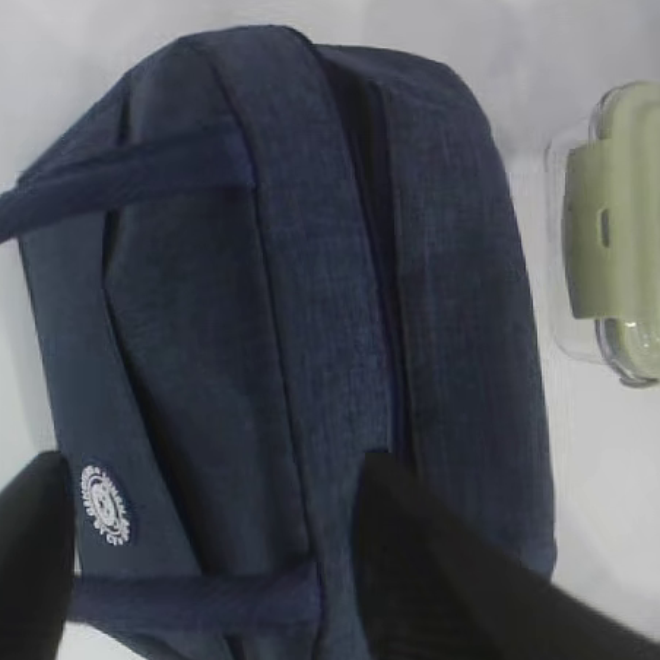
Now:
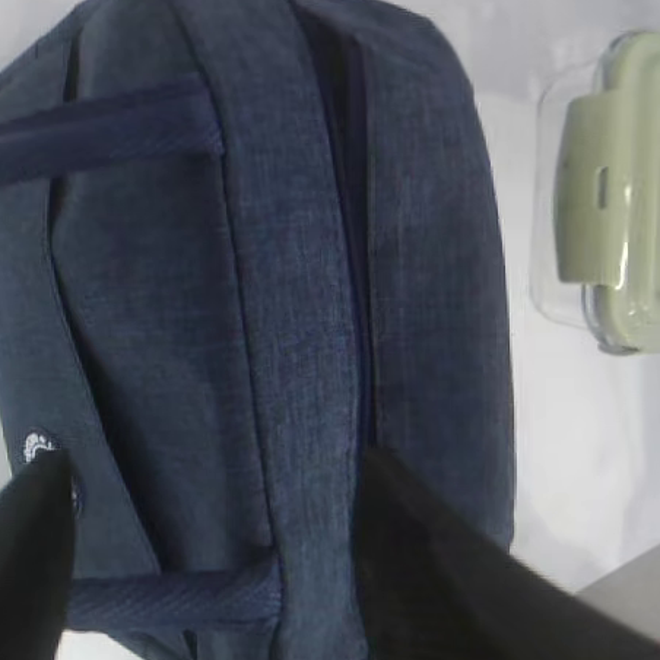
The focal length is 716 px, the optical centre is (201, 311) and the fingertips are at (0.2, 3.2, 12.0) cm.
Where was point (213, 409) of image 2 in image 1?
[251, 420]
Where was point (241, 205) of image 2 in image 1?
[272, 230]
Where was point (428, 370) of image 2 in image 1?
[460, 391]
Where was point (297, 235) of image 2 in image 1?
[326, 259]
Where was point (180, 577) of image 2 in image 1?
[222, 580]
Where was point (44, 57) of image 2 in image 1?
[99, 117]
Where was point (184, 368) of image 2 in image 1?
[224, 384]
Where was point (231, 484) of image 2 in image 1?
[269, 489]
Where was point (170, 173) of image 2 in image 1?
[209, 208]
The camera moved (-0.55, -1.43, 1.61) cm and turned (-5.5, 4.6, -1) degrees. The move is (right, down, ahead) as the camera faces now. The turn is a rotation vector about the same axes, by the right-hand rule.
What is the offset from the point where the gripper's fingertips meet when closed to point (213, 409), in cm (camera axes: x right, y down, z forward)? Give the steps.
Match in image 1: (251, 420)
Lens distortion: small
Without the rotation = (251, 420) rotated by (5.5, -4.6, 1) degrees = (192, 351)
Shift in y = 351 - 409 = -58 px
Pixels from centre = 351 - 311 = 40 px
Depth = (focal length × move down - pixels from centre × move ahead) / shift = (716 × (-1.43) - 40 × 1.61) / (-58) = (-1023.88 - 64.4) / (-58) = -1088.28 / (-58) = 18.8 cm
Right of the camera = (x - centre x) × depth / focal length = (213 - 201) × 18.8 / 716 = 0.3 cm
Down from the camera = (y - centre y) × depth / focal length = (409 - 311) × 18.8 / 716 = 2.6 cm
Offset = (right, down, depth) - fingertips = (0.3, 2.6, 18.8) - (0.2, 3.2, 12.0) = (0.1, -0.6, 6.8) cm
Between the fingers? no
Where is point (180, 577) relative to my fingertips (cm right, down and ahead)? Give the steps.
Match in image 1: (222, 580)
Lens distortion: small
Without the rotation = (222, 580) rotated by (5.5, -4.6, 1) degrees = (161, 504)
Shift in y = 504 - 577 = -73 px
Pixels from centre = 504 - 311 = 193 px
Depth = (focal length × move down - pixels from centre × move ahead) / shift = (716 × (-1.43) - 193 × 1.61) / (-73) = (-1023.88 - 310.73) / (-73) = -1334.61 / (-73) = 18.3 cm
Right of the camera = (x - centre x) × depth / focal length = (180 - 201) × 18.3 / 716 = -0.5 cm
Down from the camera = (y - centre y) × depth / focal length = (577 - 311) × 18.3 / 716 = 6.8 cm
Offset = (right, down, depth) - fingertips = (-0.5, 6.8, 18.3) - (0.2, 3.2, 12.0) = (-0.7, 3.6, 6.3) cm
Between the fingers? no
